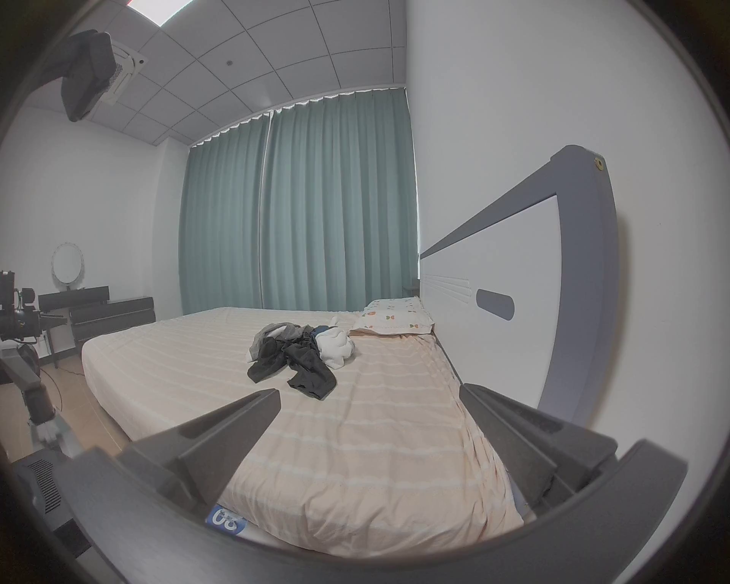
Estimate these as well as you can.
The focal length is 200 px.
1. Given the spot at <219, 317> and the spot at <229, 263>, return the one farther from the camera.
The spot at <229, 263>
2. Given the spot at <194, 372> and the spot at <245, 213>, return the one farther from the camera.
The spot at <245, 213>
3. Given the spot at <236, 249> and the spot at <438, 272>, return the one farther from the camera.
The spot at <236, 249>
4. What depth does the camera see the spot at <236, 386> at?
About 1.7 ft
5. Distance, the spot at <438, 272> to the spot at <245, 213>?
About 7.5 ft
